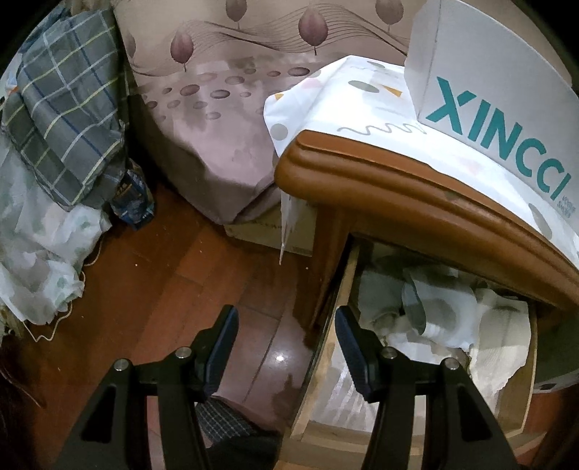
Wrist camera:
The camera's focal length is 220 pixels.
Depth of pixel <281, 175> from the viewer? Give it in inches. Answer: It's 5 in away.
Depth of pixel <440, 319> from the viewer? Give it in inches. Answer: It's 7 in away.
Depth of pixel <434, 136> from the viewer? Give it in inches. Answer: It's 4 in away.
